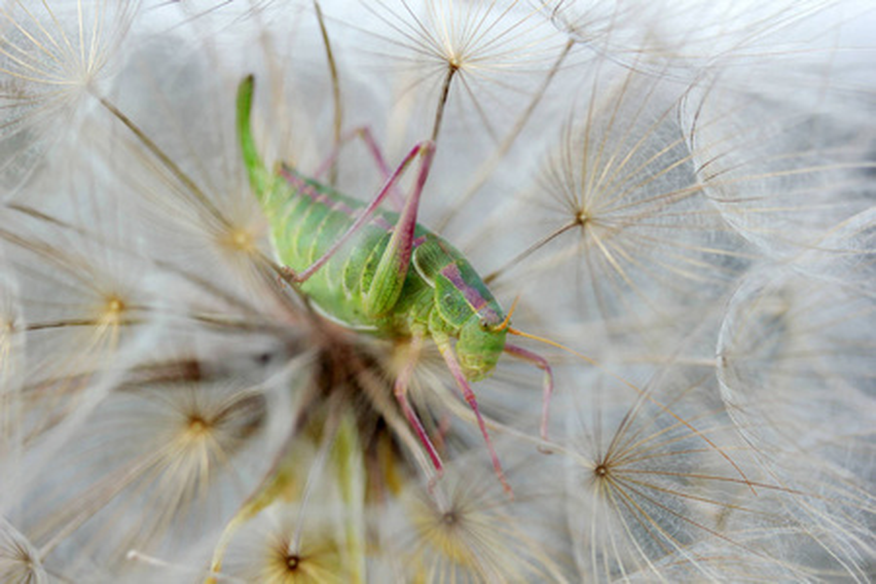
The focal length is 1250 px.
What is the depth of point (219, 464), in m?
0.094
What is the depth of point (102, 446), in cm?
9.8
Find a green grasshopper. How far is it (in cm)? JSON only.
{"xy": [386, 271], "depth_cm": 8.3}
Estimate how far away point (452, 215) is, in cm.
10.2
